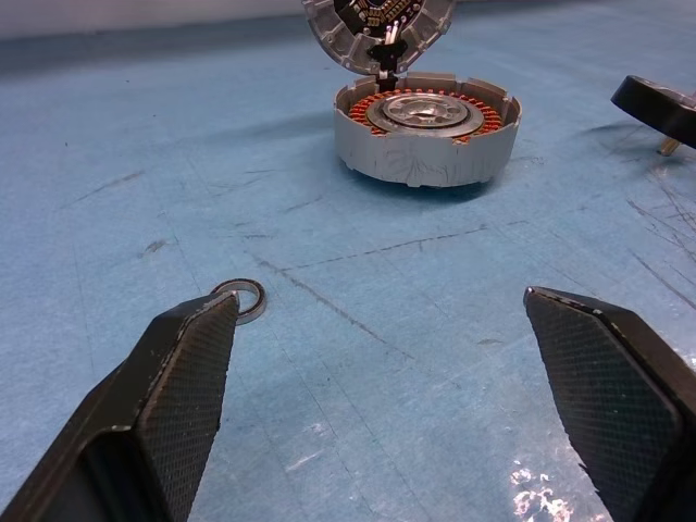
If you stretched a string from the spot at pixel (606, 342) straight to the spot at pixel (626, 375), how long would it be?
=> 0.3 in
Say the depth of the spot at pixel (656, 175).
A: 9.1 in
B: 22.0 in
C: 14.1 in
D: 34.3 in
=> A
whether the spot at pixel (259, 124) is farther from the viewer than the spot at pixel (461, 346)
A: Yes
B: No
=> A
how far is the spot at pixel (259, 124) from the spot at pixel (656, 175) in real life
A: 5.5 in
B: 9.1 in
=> B
